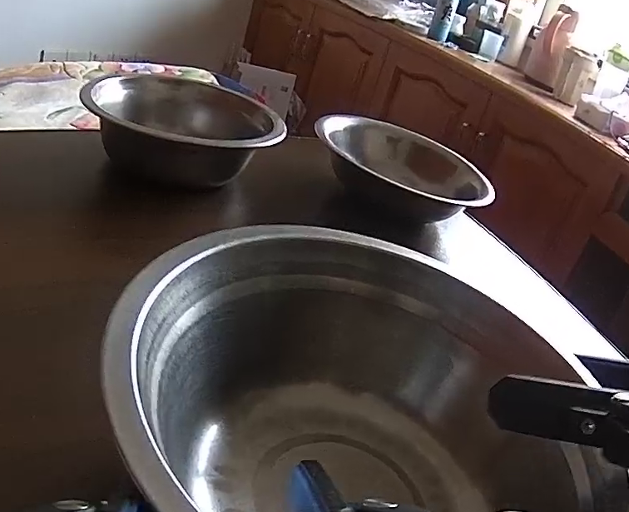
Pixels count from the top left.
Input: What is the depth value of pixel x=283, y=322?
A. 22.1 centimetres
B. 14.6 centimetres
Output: A
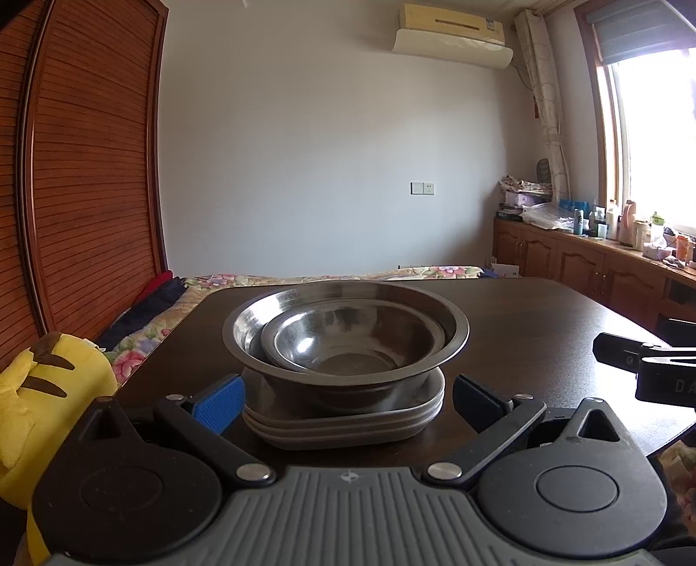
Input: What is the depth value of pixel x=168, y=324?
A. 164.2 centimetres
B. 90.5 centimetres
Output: B
